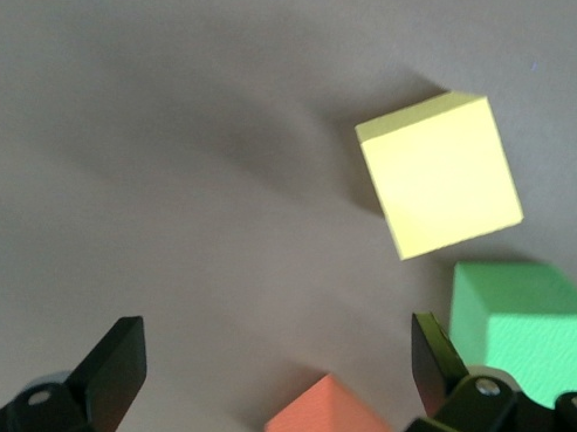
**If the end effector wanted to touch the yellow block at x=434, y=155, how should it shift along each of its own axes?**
right 0.070 m, up 0.055 m, forward 0.053 m

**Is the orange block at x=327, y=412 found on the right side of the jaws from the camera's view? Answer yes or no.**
yes

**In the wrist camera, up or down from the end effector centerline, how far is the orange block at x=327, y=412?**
down 0.104 m

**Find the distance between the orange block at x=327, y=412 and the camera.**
0.269 m

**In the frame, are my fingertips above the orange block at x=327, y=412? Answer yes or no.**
yes

